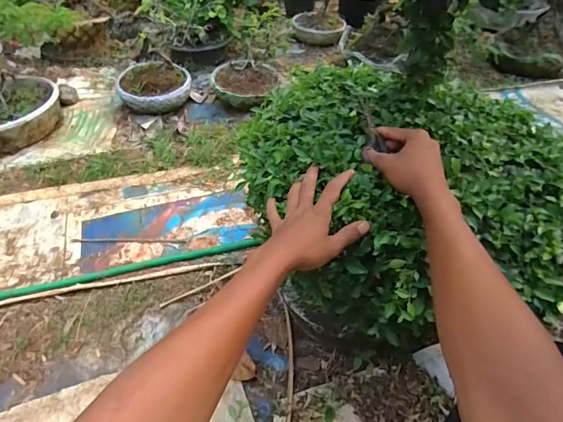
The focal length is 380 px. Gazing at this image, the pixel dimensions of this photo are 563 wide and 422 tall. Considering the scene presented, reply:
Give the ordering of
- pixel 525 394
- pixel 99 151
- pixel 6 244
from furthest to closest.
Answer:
pixel 99 151 → pixel 6 244 → pixel 525 394

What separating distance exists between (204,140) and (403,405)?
0.920 meters

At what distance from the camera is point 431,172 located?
44.7 cm

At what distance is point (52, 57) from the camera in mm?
1541

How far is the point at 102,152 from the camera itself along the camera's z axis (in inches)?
46.55

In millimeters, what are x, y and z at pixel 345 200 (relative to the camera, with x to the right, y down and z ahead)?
(79, -13, 480)

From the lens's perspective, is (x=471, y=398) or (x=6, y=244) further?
(x=6, y=244)

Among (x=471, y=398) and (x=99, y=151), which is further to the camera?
(x=99, y=151)

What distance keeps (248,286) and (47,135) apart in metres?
1.170

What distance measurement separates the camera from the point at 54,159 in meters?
1.143

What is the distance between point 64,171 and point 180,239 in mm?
457

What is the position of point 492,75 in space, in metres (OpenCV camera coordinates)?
(0.821, -0.531, 1.522)

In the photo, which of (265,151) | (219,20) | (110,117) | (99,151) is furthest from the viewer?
(219,20)

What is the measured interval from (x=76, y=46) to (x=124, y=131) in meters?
0.640

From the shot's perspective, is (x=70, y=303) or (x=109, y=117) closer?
(x=70, y=303)

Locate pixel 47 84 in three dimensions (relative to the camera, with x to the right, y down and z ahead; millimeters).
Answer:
(-835, -451, 1303)

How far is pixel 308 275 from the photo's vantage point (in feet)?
1.743

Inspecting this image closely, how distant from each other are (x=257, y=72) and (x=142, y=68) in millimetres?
419

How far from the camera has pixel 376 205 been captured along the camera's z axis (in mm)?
486

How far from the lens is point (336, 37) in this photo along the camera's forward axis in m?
1.636

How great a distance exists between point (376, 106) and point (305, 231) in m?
0.264

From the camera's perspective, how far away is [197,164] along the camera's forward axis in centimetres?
117.0

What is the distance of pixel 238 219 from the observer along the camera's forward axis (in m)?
1.021
